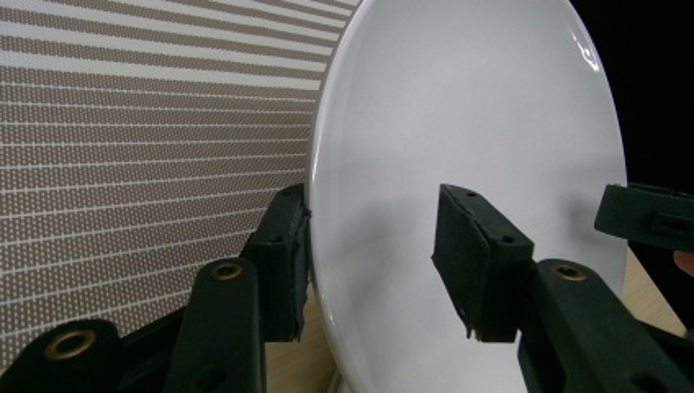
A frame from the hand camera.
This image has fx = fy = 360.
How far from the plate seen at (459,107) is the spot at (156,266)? Around 6.3 inches
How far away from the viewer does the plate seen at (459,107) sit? Around 5.7 inches
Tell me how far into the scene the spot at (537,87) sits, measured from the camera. Around 6.7 inches
